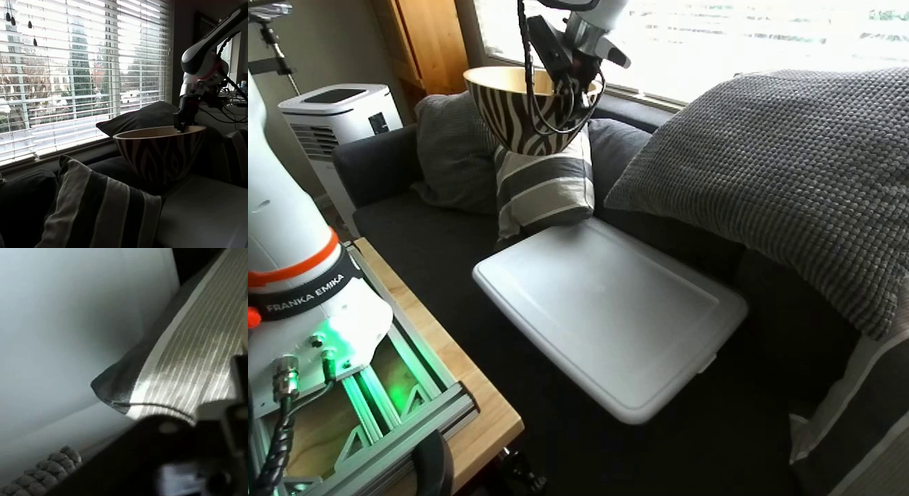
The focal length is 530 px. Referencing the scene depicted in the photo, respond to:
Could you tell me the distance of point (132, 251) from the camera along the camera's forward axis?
524mm

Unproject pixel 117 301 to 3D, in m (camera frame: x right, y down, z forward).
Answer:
(-0.006, -0.071, 0.528)

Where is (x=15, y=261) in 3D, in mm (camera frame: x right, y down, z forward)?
(-96, -100, 485)

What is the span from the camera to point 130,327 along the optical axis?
539 millimetres

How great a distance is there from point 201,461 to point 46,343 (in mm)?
405

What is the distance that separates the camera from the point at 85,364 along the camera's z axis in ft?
1.74

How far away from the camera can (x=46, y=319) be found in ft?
1.66

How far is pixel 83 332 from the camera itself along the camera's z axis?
1.712 ft

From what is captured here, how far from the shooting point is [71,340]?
519 millimetres

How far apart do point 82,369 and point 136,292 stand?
0.09 m

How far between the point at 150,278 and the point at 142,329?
5.3 cm

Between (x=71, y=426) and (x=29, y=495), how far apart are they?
0.614 ft

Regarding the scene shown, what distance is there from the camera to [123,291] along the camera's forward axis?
528 millimetres

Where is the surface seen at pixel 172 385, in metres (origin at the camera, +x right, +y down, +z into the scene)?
(0.041, 0.011, 0.442)

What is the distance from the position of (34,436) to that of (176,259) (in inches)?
11.21

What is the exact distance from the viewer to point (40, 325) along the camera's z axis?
0.51m

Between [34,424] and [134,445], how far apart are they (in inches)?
16.46

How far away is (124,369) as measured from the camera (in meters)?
0.46
